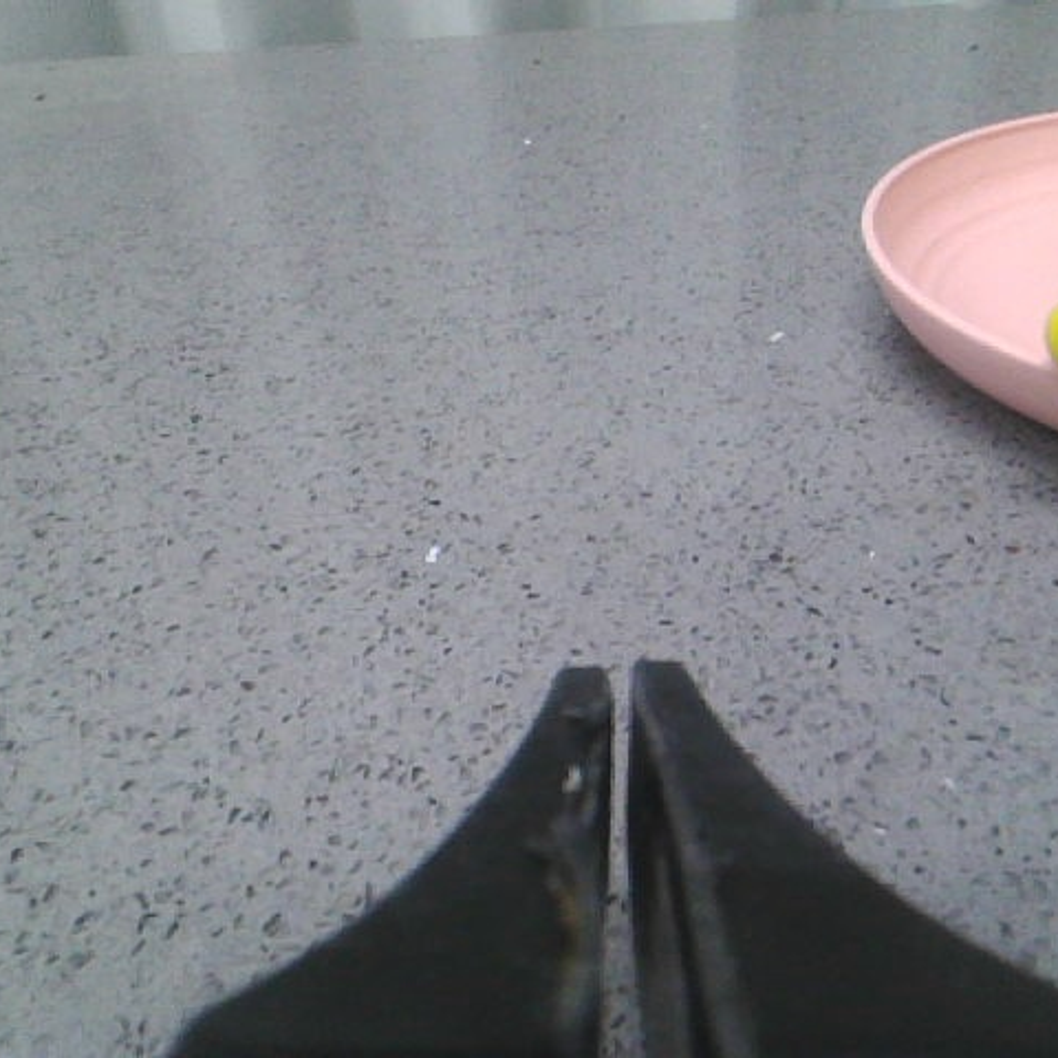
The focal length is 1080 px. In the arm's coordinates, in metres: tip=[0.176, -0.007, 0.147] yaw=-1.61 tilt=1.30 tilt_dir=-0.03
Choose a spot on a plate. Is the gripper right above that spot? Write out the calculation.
Plate: pixel (1019, 214)
Going straight down, the gripper lands at: (607, 998)
Gap right in the image ≈ 0.127 m
Gap up in the image ≈ 0.242 m
Image right, in the arm's axes = (cos(yaw), sin(yaw)) = (cos(-1.61), sin(-1.61)) = (-0.039, -0.999)
Image up, in the arm's axes = (-sin(yaw), cos(yaw)) = (0.999, -0.039)
Move = gap right × image right + gap up × image up = 0.127 × (-0.039, -0.999) + 0.242 × (0.999, -0.039) = (0.237, -0.136) m
Goal = tip + move = (0.176, -0.007) + (0.237, -0.136) = (0.413, -0.143) m
Distance to move = √(0.237² + (-0.136)²) = 0.273 m
Lined up (within 0.02 m)? 0.273 ≥ 0.02, so no
